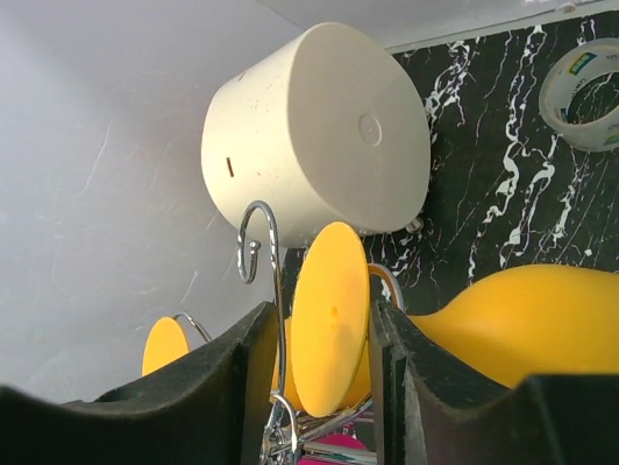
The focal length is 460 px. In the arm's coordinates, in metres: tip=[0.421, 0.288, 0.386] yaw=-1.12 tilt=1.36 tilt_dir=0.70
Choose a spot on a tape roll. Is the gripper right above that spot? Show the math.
Tape roll: at (598, 57)
Where the gripper would land: (350, 314)
Gap right in the image ≈ 0.028 m
Gap up in the image ≈ 0.299 m
Image right, in the arm's axes = (cos(yaw), sin(yaw)) = (cos(-1.12), sin(-1.12)) = (0.436, -0.900)
Image up, in the arm's axes = (-sin(yaw), cos(yaw)) = (0.900, 0.436)
Move = gap right * image right + gap up * image up = 0.028 * (0.436, -0.900) + 0.299 * (0.900, 0.436) = (0.281, 0.105) m
New position = tip + move = (0.421, 0.288) + (0.281, 0.105) = (0.702, 0.393) m
Length of the move = sqrt(0.281^2 + 0.105^2) = 0.300 m
Lined up (within 0.02 m)? 0.300 >= 0.02, so no
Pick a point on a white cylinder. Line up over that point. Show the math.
White cylinder: at (317, 133)
Where the gripper would land: (350, 314)
Gap right in the image ≈ -0.186 m
Gap up in the image ≈ 0.239 m
Image right, in the arm's axes = (cos(yaw), sin(yaw)) = (cos(-1.12), sin(-1.12)) = (0.436, -0.900)
Image up, in the arm's axes = (-sin(yaw), cos(yaw)) = (0.900, 0.436)
Move = gap right * image right + gap up * image up = -0.186 * (0.436, -0.900) + 0.239 * (0.900, 0.436) = (0.134, 0.272) m
New position = tip + move = (0.421, 0.288) + (0.134, 0.272) = (0.555, 0.560) m
Length of the move = sqrt(0.134^2 + 0.272^2) = 0.303 m
Lined up to begin with (within 0.02 m)? 0.303 >= 0.02, so no
